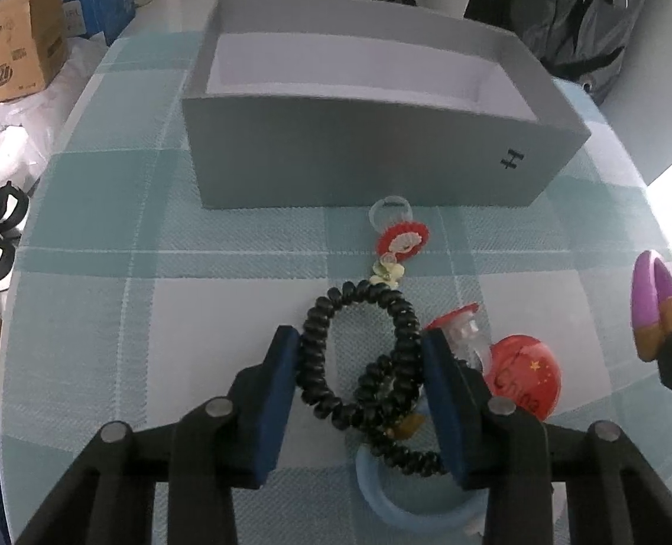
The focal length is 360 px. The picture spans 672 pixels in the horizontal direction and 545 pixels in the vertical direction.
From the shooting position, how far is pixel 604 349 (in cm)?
15.6

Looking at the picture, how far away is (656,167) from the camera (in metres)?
0.294

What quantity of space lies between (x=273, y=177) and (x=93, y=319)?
0.096m

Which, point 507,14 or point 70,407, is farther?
point 507,14

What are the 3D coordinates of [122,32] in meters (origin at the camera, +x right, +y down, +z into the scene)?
(-0.715, -0.757, 0.837)

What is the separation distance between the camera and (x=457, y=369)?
0.091 meters

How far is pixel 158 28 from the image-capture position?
2.846 ft

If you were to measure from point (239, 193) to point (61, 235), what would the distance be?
91 millimetres

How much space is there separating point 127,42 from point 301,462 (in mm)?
293

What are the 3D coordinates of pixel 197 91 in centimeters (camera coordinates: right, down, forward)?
(-5.4, -6.8, 11.9)

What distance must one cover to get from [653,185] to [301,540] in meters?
0.487

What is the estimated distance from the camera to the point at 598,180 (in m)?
0.215

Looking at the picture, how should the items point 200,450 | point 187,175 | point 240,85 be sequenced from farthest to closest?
point 240,85, point 187,175, point 200,450

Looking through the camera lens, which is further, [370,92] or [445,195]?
[370,92]

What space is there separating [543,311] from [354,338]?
98mm

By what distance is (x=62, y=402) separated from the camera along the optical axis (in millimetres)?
107

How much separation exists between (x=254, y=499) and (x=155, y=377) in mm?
57

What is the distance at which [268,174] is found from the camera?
14.0 centimetres

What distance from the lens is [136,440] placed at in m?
0.070

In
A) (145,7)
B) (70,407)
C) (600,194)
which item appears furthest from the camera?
(145,7)

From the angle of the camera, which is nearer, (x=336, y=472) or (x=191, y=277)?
(x=336, y=472)

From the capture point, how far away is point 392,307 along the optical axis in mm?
130

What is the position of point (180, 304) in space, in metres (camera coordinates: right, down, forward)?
(-0.062, 0.013, 0.136)
